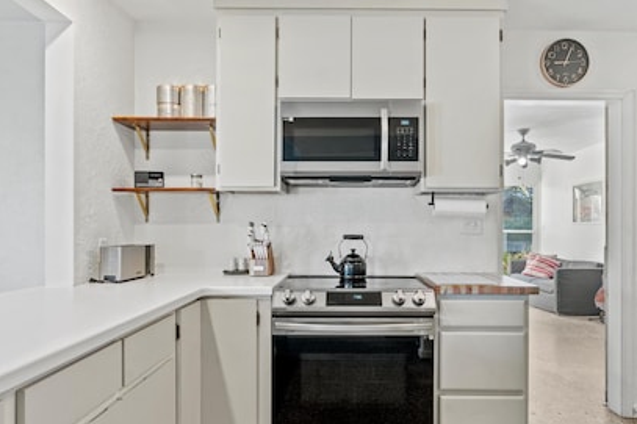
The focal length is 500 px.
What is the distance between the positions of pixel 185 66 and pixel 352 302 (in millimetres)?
1875

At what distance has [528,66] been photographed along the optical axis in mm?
3101

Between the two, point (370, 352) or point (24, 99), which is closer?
point (370, 352)

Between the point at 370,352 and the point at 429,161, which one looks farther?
the point at 429,161

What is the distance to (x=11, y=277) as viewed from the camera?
3.04 m

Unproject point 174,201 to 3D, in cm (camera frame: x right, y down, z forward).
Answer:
(-89, -6, 316)

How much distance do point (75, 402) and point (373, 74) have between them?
2.11 m

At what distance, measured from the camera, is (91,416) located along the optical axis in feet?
4.41

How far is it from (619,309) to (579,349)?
1.80 m

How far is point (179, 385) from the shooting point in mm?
2070

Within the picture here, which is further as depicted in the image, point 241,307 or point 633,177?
point 633,177

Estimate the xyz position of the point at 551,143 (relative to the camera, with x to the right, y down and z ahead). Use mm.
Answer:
(3502, -1026, 7278)

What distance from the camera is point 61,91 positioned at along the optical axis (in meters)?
2.50

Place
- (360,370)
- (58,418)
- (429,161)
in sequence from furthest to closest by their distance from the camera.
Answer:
(429,161) > (360,370) > (58,418)

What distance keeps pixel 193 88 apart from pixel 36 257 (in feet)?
4.46

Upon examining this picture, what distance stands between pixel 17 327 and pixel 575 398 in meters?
3.38

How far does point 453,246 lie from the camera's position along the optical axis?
3.03 m

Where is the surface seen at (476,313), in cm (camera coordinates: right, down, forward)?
(77, 50, 236)

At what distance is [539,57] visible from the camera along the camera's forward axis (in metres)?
3.10

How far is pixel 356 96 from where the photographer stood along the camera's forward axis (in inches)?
107

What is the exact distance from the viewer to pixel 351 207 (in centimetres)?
308

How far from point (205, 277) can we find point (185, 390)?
30.4 inches

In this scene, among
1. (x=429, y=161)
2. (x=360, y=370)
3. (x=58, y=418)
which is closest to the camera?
(x=58, y=418)
